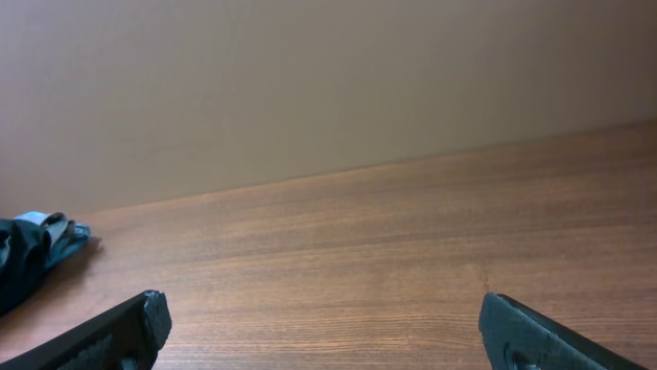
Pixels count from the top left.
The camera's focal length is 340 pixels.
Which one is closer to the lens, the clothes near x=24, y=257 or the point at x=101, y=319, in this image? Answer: The point at x=101, y=319.
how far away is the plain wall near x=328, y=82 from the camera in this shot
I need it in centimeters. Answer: ~56.5 cm.
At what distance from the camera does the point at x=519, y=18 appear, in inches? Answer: ~19.2 in.
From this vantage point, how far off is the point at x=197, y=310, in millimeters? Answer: ~386 mm.
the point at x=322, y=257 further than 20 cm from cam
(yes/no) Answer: Yes.
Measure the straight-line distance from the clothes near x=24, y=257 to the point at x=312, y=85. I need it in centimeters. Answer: ~49.6 cm.
